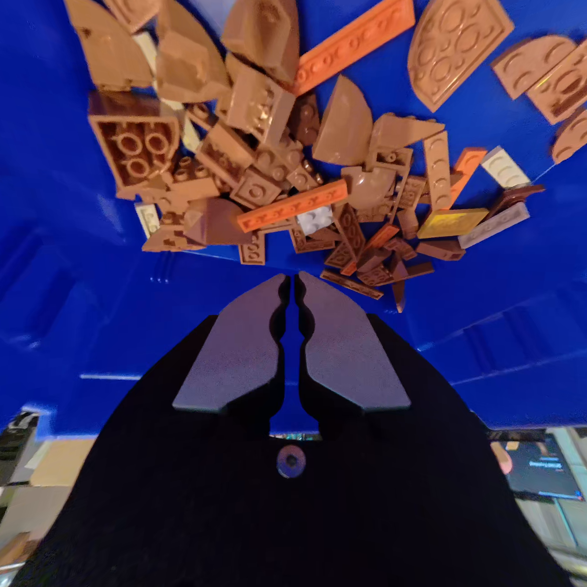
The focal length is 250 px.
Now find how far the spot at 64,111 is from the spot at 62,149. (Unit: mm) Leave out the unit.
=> 11
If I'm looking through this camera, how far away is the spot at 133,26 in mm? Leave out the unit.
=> 66
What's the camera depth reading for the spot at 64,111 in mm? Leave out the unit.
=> 75
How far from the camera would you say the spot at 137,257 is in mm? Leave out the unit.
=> 130
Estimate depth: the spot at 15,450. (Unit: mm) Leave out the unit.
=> 2189
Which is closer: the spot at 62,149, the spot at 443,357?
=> spot at 62,149
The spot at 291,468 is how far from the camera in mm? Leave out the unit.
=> 53
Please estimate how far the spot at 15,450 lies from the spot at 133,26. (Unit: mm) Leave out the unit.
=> 3541
